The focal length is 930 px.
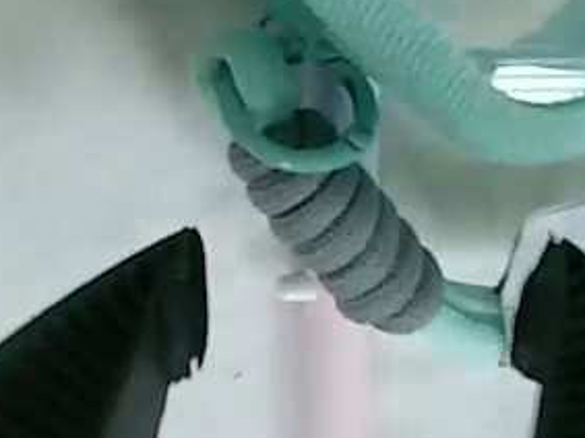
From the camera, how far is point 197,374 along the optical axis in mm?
174

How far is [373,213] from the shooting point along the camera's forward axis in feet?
0.464

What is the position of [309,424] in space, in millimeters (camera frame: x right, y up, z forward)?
(3, -40, 186)

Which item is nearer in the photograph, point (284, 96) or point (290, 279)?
point (284, 96)

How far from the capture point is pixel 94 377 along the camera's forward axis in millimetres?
104

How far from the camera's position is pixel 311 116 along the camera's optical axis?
0.139 meters

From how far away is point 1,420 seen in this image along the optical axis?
0.318 feet

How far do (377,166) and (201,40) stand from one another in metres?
0.038

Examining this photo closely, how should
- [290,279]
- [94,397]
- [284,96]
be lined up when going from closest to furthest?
1. [94,397]
2. [284,96]
3. [290,279]

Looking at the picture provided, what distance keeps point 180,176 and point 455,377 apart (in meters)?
0.073

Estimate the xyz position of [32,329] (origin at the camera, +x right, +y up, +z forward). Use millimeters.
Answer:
(-31, -13, 110)

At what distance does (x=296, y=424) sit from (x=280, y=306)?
2.6 centimetres

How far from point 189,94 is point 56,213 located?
30mm

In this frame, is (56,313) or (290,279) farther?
(290,279)

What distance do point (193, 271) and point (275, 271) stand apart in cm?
4.5

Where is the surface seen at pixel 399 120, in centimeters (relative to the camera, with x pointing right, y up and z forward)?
(1.9, 1.7, 16.5)

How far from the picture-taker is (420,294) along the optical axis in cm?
15.0

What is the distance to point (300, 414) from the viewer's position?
0.185 metres

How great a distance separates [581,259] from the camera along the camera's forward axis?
0.123m

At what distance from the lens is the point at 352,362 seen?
18.3 cm

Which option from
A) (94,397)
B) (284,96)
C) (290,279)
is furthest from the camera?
(290,279)

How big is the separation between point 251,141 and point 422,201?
0.048m
